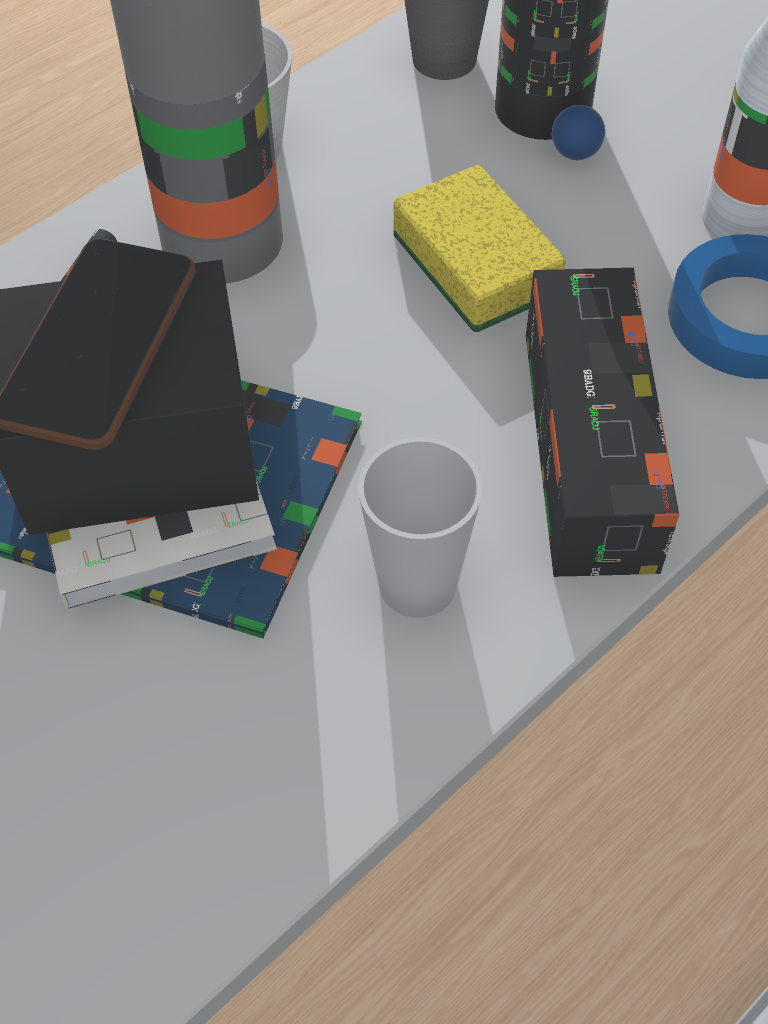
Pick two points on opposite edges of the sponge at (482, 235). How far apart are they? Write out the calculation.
Physical size ≈ 7.9 cm
Opposite edges: (430, 279), (517, 207)
Size in the image = √((517 - 430)² + (279 - 207)²) = 113 px
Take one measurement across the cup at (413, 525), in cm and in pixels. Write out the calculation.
Physical size ≈ 6.2 cm
Opposite edges: (362, 511), (469, 540)
Size in the image = √((469 - 362)² + (540 - 511)²) = 111 px
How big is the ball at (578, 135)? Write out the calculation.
Physical size ≈ 3.8 cm
Opposite edges: (578, 105), (578, 159)
Size in the image = 159 - 105 = 54 px
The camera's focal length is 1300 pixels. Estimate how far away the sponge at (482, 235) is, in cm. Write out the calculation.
Depth = focal length · physical size / size in the image = 1300 · 7.9 / 113 = 90.9 cm
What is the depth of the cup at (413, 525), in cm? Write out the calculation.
Depth = focal length · physical size / size in the image = 1300 · 6.2 / 111 = 72.6 cm
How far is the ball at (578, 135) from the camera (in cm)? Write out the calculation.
Depth = focal length · physical size / size in the image = 1300 · 3.8 / 54 = 91.5 cm
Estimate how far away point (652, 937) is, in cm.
131.5
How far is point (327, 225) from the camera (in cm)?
95.0
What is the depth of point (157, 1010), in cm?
64.5
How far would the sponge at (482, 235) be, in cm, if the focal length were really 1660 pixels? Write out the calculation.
Depth = focal length · physical size / size in the image = 1660 · 7.9 / 113 = 116.1 cm
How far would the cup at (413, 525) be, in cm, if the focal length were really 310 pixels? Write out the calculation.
Depth = focal length · physical size / size in the image = 310 · 6.2 / 111 = 17.3 cm
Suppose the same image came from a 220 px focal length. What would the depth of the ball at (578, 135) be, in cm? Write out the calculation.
Depth = focal length · physical size / size in the image = 220 · 3.8 / 54 = 15.5 cm
